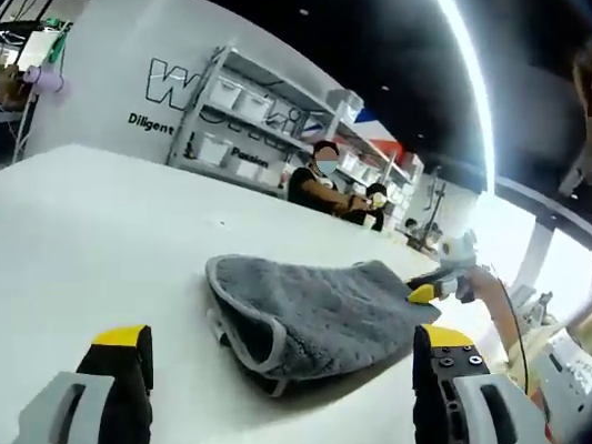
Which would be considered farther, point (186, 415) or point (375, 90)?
point (375, 90)

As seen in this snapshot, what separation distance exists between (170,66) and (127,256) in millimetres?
2609

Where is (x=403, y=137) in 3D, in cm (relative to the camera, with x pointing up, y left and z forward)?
(185.1, -237.2, 454.0)

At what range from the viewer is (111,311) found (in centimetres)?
12.6

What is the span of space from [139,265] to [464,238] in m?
0.50

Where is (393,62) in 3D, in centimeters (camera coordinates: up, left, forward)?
(204.0, -128.7, 233.0)

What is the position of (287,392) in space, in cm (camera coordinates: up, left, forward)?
(-12.1, 0.4, 13.6)

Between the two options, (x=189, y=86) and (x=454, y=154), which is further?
(x=454, y=154)

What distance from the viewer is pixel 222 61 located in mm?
1634

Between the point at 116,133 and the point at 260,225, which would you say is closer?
the point at 260,225

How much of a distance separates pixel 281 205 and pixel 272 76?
69.77 inches

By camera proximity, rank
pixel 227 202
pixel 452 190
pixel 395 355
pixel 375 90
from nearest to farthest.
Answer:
pixel 395 355 → pixel 227 202 → pixel 375 90 → pixel 452 190

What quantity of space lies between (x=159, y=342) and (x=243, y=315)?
6.6cm

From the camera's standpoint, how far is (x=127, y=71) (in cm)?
154.2

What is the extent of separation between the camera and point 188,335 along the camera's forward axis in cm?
15.0

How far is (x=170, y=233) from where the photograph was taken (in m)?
0.30

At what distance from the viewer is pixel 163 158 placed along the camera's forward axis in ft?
7.23

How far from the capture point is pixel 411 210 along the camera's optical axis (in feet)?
17.79

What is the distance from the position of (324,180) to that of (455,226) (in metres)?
4.82

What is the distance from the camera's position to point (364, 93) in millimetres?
3407

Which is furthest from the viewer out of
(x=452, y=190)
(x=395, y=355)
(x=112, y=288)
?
(x=452, y=190)

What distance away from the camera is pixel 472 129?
285.6cm

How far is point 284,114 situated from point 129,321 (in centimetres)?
319.0
